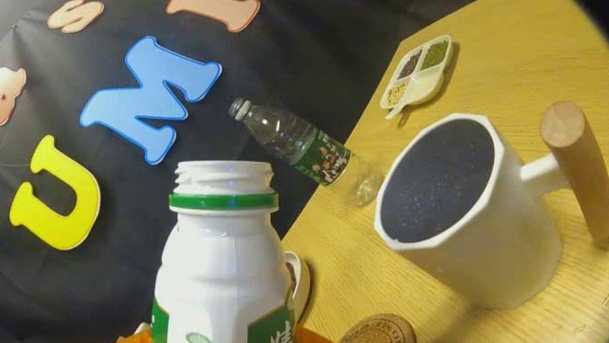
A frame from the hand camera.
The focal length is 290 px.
I'm trying to tell which is farther from the camera, the white bottle at pixel (223, 314) or the round coaster at pixel (380, 342).
The round coaster
what is distance between the round coaster at pixel (380, 342) and the white bottle at pixel (223, 314)
(in centimeters) Round it.
19 cm
In this picture, how far from the camera is the point at (111, 139)? (in centimeters) Round it.
63 cm
I need the actual distance from the point at (402, 340) to the point at (353, 25), not the on-screen one. (in centimeters) Round it.
84 cm
depth from camera for the point at (221, 121)
(in centimeters) Round it.
69 cm
Taking the point at (402, 340) as the reference, how far behind it is the point at (353, 25) in depth? (in centimeters) Round it.
56 cm
Which one is more in the foreground, the point at (210, 233) or the point at (284, 233)?
The point at (210, 233)
